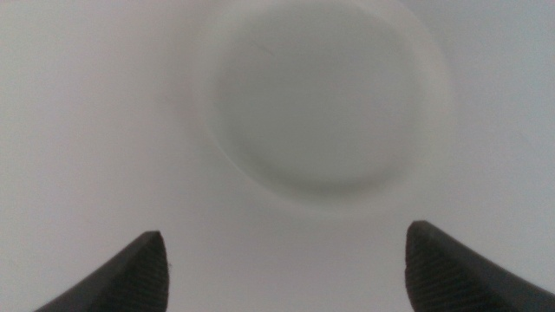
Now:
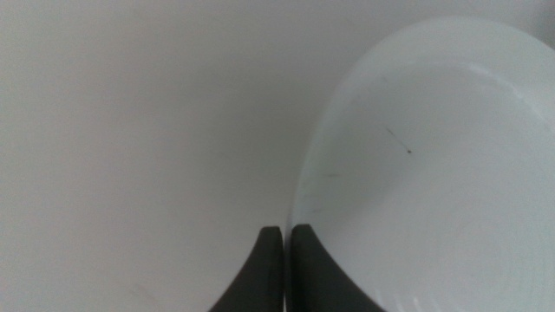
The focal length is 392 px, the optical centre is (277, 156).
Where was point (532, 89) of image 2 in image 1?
out of view
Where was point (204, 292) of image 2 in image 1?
out of view
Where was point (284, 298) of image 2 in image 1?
on the gripper
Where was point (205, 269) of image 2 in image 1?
out of view
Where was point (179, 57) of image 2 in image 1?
[343, 147]
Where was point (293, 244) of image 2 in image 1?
on the gripper
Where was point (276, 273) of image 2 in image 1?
on the gripper
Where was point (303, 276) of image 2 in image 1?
on the gripper
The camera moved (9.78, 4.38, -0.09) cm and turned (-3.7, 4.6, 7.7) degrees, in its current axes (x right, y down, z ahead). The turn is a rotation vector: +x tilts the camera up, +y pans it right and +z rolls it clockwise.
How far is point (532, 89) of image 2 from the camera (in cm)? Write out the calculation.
In image 1: out of view, so can't triangulate
Depth by eye: about 15.9 cm
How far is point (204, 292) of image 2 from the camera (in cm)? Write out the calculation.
In image 1: out of view, so can't triangulate
Depth by eye: about 24.9 cm
